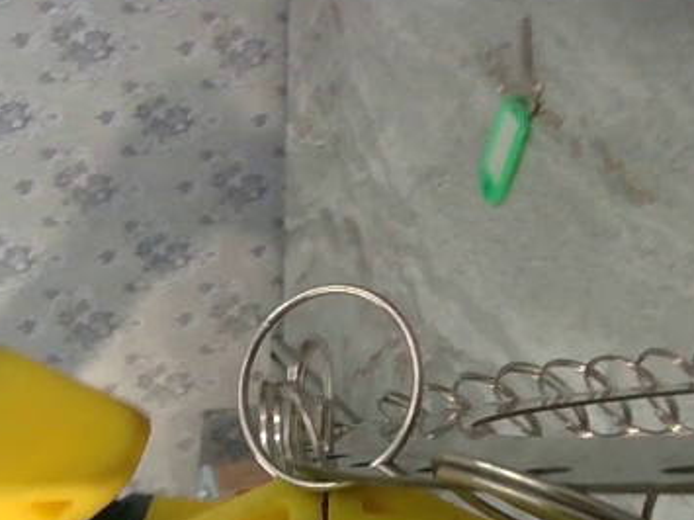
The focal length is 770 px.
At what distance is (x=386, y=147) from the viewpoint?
1.421 feet

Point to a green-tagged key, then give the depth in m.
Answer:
(503, 149), 0.316 m

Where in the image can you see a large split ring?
(333, 374)

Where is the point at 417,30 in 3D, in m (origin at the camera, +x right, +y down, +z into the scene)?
(0.036, -0.119, 0.391)

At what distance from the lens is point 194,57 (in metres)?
0.629

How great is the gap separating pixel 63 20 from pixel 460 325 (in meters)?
0.421

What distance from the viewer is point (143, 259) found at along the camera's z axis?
2.115 feet

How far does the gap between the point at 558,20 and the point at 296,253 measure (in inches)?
14.24

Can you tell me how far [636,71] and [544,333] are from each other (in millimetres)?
105

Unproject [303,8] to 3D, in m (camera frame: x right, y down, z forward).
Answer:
(-0.033, -0.191, 0.570)

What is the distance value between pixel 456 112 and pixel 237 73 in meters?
0.336

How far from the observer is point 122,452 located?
4.85 inches

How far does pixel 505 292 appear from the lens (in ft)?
1.064

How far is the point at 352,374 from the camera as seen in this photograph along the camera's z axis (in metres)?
0.499

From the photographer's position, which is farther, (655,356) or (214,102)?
(214,102)

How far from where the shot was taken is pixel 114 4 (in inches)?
23.57

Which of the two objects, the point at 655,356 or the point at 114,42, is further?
the point at 114,42

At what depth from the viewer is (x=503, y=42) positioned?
31.5cm
